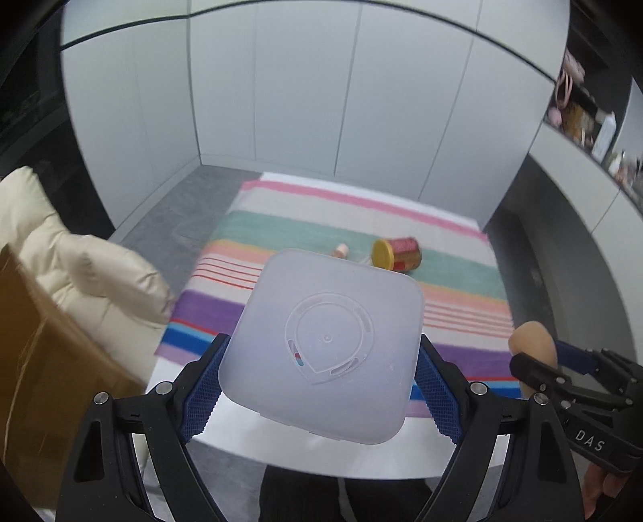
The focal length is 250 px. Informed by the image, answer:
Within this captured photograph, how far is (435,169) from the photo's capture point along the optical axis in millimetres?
1041

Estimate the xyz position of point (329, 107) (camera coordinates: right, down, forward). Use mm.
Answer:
(45, -759, 962)

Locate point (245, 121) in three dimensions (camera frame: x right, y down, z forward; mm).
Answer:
(-397, -809, 1109)

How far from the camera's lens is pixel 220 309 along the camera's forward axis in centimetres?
32.5

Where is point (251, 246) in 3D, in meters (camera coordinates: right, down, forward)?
(-0.113, -0.042, 0.401)

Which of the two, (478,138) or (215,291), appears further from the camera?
(478,138)

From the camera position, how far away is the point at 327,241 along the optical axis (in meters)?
0.43

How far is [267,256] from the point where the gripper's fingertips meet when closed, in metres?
0.28

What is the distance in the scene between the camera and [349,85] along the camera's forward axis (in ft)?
2.80

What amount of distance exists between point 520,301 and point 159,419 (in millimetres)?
1439

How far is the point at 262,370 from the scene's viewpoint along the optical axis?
9.4 cm

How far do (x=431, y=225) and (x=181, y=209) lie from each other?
1.18 meters

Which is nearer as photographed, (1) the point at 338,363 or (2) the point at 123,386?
(1) the point at 338,363

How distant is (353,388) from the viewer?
9.0 cm

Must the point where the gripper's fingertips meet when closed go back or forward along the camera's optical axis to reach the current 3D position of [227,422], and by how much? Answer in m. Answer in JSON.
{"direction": "forward", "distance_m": 0.105}

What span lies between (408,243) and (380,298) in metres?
0.29

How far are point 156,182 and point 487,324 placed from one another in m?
1.51

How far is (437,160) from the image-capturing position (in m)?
1.00

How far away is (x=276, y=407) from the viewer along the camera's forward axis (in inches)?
3.40

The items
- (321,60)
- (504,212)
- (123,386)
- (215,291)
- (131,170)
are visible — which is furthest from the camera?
(504,212)

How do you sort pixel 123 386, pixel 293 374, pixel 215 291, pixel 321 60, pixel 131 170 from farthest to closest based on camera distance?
pixel 131 170, pixel 321 60, pixel 215 291, pixel 123 386, pixel 293 374

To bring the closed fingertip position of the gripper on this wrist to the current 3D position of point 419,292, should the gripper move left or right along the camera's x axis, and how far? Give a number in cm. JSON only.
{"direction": "right", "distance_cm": 4.7}

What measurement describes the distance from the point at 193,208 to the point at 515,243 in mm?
1980

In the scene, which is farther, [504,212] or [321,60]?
[504,212]

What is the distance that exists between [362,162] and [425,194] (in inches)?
14.53

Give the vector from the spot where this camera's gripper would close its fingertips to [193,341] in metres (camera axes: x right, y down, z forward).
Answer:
(-0.168, 0.059, 0.160)

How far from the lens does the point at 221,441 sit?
8.67 inches
